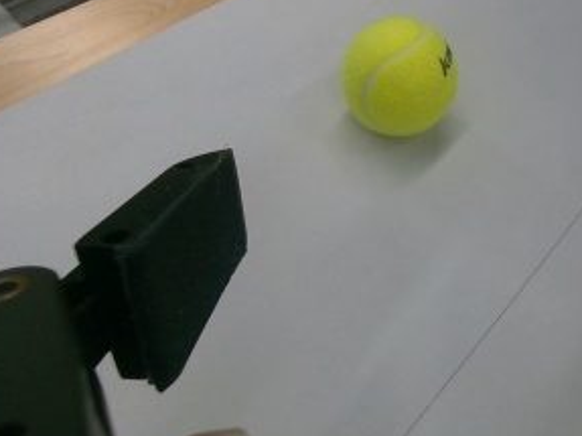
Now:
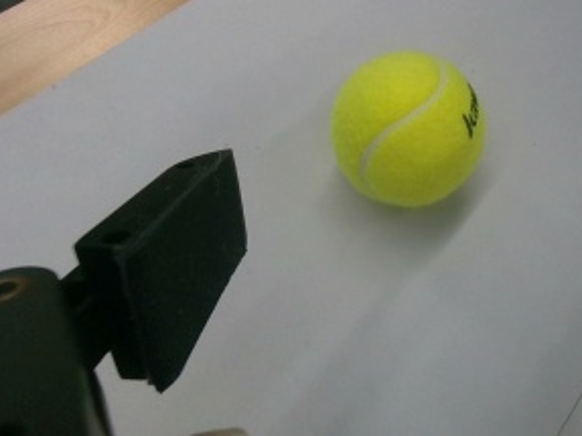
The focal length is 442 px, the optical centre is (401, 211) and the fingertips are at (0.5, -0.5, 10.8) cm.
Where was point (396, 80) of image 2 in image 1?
[391, 29]
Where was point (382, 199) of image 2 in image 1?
[378, 129]
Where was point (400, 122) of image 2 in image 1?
[393, 58]
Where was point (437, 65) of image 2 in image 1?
[421, 23]
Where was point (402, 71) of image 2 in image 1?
[395, 25]
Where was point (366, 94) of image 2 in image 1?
[367, 40]
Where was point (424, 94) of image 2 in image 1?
[411, 40]
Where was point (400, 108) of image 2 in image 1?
[393, 48]
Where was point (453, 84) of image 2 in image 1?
[432, 35]
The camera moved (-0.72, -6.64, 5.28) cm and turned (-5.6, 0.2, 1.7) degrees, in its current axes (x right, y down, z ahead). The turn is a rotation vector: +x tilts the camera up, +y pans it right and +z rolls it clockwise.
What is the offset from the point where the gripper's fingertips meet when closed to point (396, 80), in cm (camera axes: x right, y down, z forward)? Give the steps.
In image 1: (391, 29)
Lens distortion: small
With the camera's turn undone = (391, 29) rotated by (5.6, -0.2, -1.7) degrees = (383, -23)
Parallax in y = -23 - 80 = -103 px
Pixels from centre = -23 - 211 = -234 px
Depth = (focal length · move down - pixels from centre · move ahead) / parallax = (442 · (-6.64) - (-234) · 5.28) / (-103) = (-2934.88 - (-1235.52)) / (-103) = -1699.36 / (-103) = 16.5 cm
Right of the camera = (x - centre x) · depth / focal length = (396 - 401) · 16.5 / 442 = -0.2 cm
Down from the camera = (y - centre y) · depth / focal length = (80 - 211) · 16.5 / 442 = -4.9 cm
From the fingertips = (right, down, depth) - fingertips = (-0.2, -4.9, 16.5) - (0.5, -0.5, 10.8) = (-0.7, -4.4, 5.7) cm
Is that point where the fingertips would close? no
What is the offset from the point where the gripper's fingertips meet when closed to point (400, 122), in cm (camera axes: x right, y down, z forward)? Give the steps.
In image 1: (393, 58)
Lens distortion: small
With the camera's turn undone = (393, 58) rotated by (5.6, -0.2, -1.7) degrees = (386, 8)
Parallax in y = 8 - 122 = -114 px
Pixels from centre = 8 - 211 = -203 px
Depth = (focal length · move down - pixels from centre · move ahead) / parallax = (442 · (-6.64) - (-203) · 5.28) / (-114) = (-2934.88 - (-1071.84)) / (-114) = -1863.04 / (-114) = 16.3 cm
Right of the camera = (x - centre x) · depth / focal length = (400 - 401) · 16.3 / 442 = 0.0 cm
Down from the camera = (y - centre y) · depth / focal length = (122 - 211) · 16.3 / 442 = -3.3 cm
From the fingertips = (right, down, depth) - fingertips = (0.0, -3.3, 16.3) - (0.5, -0.5, 10.8) = (-0.5, -2.8, 5.5) cm
Is that point where the fingertips would close? no
